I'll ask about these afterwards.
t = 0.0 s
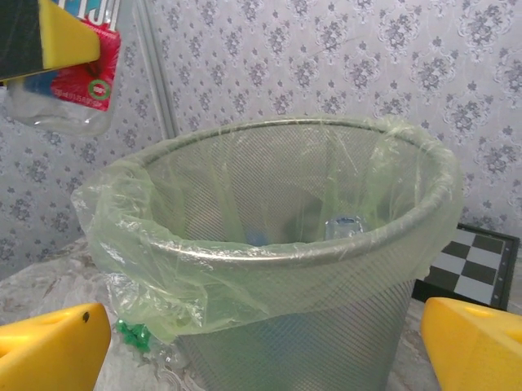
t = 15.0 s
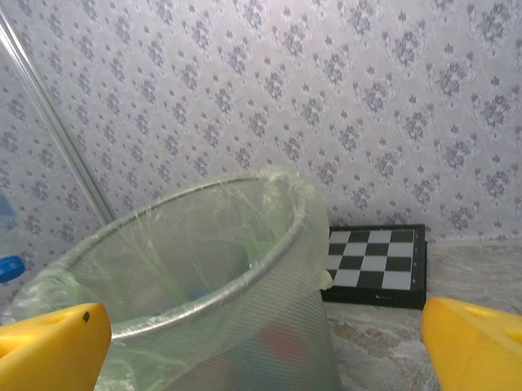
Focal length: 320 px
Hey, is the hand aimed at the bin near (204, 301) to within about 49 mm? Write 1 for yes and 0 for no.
0
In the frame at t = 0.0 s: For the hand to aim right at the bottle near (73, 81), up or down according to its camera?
up
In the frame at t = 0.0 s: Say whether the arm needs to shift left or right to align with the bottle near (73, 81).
left
